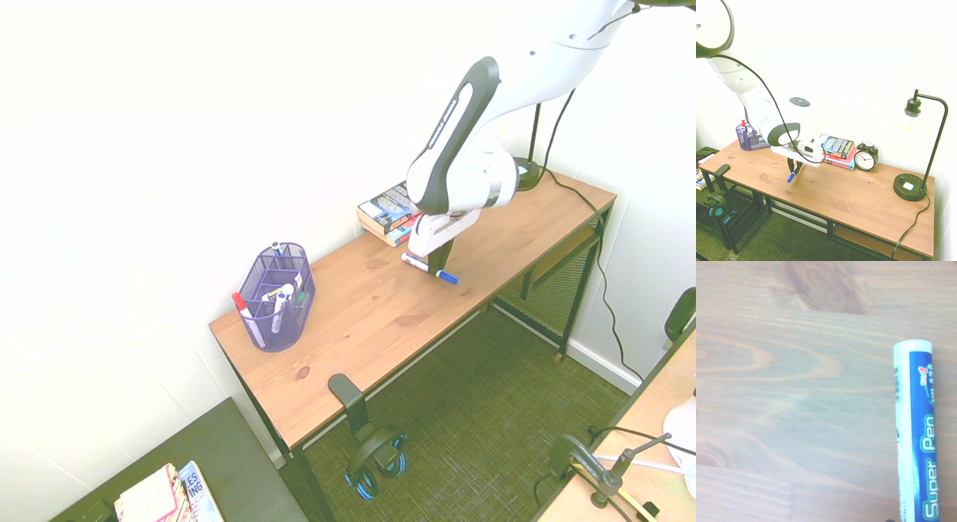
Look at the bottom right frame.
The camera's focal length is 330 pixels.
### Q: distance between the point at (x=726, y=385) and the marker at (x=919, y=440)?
10.9 centimeters

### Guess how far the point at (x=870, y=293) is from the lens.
17.5 centimeters

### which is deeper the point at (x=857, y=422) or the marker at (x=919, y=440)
the point at (x=857, y=422)

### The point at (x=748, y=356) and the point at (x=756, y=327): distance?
1.7 centimeters

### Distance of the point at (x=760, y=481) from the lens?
17.9 centimeters

